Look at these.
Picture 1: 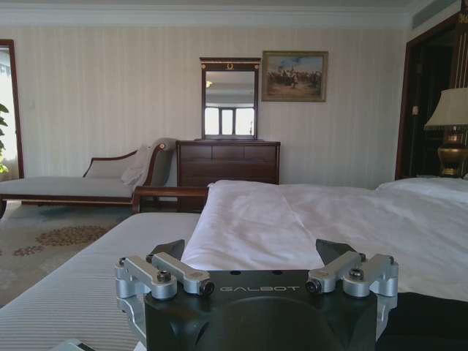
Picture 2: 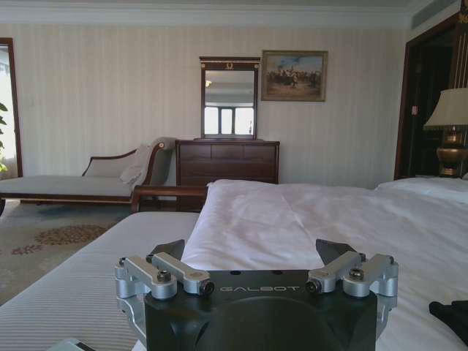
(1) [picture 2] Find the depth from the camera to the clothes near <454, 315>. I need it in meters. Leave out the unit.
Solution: 0.39
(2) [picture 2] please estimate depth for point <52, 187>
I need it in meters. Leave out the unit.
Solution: 2.99
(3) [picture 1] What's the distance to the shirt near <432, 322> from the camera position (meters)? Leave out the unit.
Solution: 0.39
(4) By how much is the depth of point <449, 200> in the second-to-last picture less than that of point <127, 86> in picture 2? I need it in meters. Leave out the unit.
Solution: 2.33
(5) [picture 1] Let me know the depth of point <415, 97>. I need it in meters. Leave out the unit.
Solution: 3.44
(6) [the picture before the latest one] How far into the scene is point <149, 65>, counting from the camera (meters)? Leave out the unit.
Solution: 3.58
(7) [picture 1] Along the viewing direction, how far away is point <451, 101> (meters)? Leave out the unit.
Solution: 2.28
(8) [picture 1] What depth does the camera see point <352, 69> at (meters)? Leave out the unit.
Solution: 3.56
